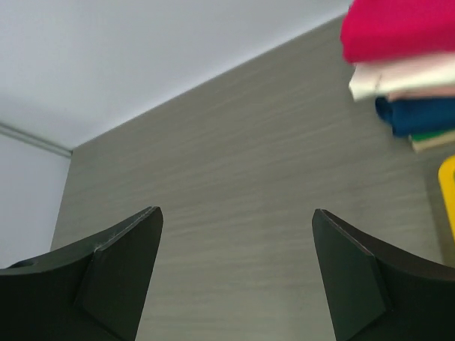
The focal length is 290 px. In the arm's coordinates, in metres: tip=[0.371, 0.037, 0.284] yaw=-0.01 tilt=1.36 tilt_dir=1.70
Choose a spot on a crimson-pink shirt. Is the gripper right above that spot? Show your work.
Crimson-pink shirt: pixel (412, 26)
Going straight down, the gripper lands at: (363, 274)
Offset right in the picture ≈ 0.109 m
Offset up in the picture ≈ 0.182 m
Picture right, in the arm's axes = (cos(yaw), sin(yaw)) = (cos(-0.01), sin(-0.01)) = (1.000, -0.010)
Picture up, in the arm's axes = (-sin(yaw), cos(yaw)) = (0.010, 1.000)
Move = offset right · picture right + offset up · picture up = 0.109 · (1.000, -0.010) + 0.182 · (0.010, 1.000) = (0.111, 0.181) m
Goal = tip + move = (0.371, 0.037) + (0.111, 0.181) = (0.482, 0.218) m
Distance to move = √(0.111² + 0.181²) = 0.212 m
Lined up (within 0.02 m)? 0.212 ≥ 0.02, so no
